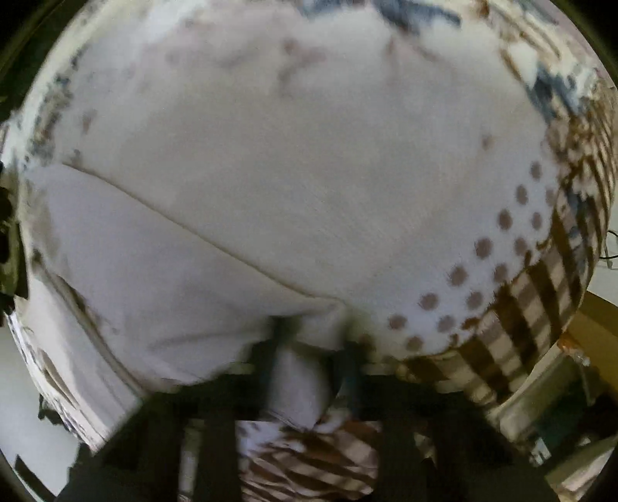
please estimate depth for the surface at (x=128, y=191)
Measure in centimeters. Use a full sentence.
The surface at (x=128, y=191) lies at roughly 9.3 centimeters from the camera.
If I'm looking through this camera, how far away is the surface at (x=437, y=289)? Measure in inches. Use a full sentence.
The surface at (x=437, y=289) is at a depth of 3.3 inches.
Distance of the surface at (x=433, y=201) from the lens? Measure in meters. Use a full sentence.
The range from the camera to the surface at (x=433, y=201) is 0.076 meters.
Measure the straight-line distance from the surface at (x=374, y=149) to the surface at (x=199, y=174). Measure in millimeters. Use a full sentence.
Taking depth into account, the surface at (x=374, y=149) and the surface at (x=199, y=174) are 69 millimeters apart.
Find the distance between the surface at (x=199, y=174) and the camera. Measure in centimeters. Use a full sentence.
The distance from the camera to the surface at (x=199, y=174) is 8.6 centimeters.
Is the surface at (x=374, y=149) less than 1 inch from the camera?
No.
